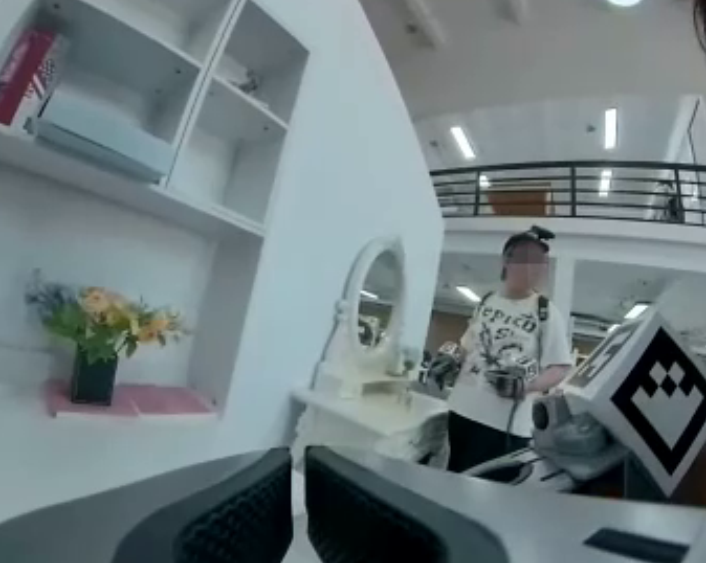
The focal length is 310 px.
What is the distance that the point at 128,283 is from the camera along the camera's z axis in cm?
71.4

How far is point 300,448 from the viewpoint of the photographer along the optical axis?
1233mm

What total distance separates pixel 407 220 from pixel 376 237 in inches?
16.63

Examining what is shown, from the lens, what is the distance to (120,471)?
0.468 m

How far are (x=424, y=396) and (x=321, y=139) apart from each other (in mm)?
1421

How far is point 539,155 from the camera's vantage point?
522.0 cm

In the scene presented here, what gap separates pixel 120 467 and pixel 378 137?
180.7 cm

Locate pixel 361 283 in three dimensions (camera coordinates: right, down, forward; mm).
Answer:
(43, 10, 1590)

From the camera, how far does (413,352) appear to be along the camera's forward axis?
2.054 metres

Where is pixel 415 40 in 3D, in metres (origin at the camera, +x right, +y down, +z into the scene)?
(1.199, -4.057, 4.738)

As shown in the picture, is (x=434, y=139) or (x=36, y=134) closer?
(x=36, y=134)

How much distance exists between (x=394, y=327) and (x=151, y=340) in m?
1.537

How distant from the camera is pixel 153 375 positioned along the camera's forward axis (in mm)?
772

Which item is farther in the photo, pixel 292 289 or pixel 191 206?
pixel 292 289

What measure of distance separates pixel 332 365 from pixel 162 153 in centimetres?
116.9

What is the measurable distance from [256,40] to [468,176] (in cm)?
488.7

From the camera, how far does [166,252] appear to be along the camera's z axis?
801 millimetres

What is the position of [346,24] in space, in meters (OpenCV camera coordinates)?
(0.019, -1.340, 1.413)

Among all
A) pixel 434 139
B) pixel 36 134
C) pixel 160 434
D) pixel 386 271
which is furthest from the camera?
pixel 434 139

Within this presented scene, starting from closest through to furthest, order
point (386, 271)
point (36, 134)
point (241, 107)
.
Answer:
point (36, 134)
point (241, 107)
point (386, 271)

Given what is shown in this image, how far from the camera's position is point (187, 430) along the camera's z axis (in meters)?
0.661

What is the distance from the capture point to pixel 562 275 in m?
3.682

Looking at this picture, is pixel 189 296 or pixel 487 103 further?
pixel 487 103
